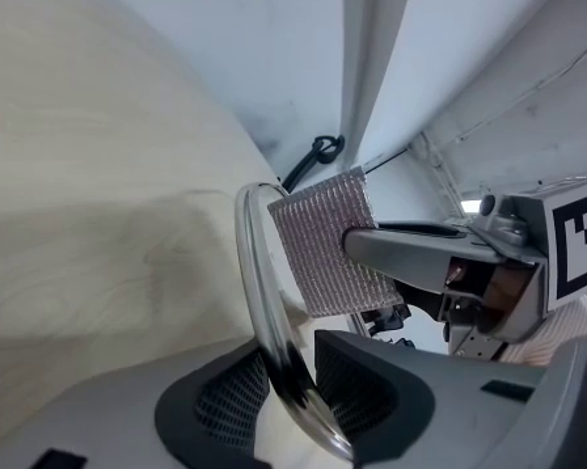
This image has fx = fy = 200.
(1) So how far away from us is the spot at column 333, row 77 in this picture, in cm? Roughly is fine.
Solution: About 92 cm from the camera.
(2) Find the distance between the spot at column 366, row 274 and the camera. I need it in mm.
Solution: 155 mm, roughly.
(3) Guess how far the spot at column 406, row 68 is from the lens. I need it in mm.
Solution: The camera is 834 mm from the spot at column 406, row 68.
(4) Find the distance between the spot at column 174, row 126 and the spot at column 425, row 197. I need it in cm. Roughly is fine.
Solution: I get 447 cm.
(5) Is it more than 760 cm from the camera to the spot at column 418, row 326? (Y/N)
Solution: N
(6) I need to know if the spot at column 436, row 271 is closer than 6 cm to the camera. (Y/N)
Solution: N
